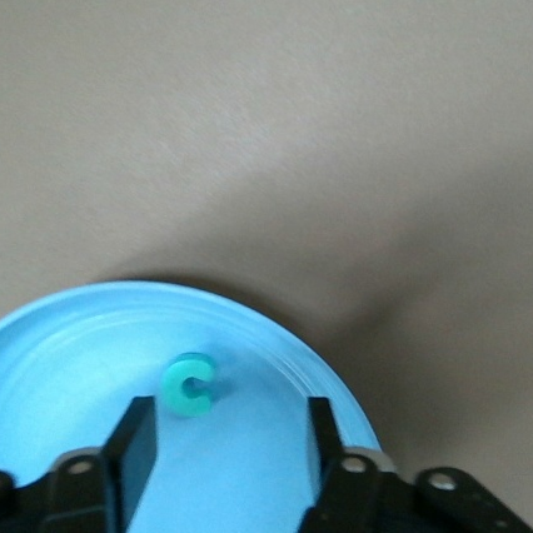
the blue plate located at (40,388) forward offset from the jaw tips along the approach axis (centimeters) = 4
lateral move to align with the blue plate located at (40,388) (centimeters) = left: 8
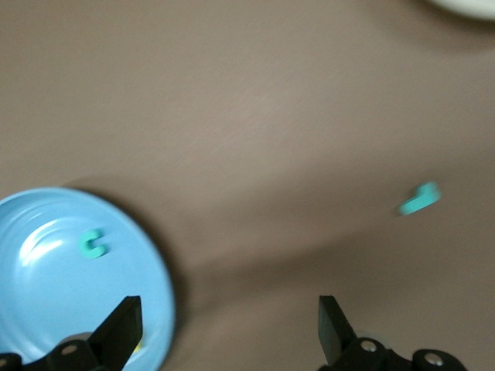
the blue plate located at (59,293) forward offset from the jaw tips along the approach axis (centimeters) = 10
lateral move to align with the blue plate located at (59,293) (centimeters) = left: 16
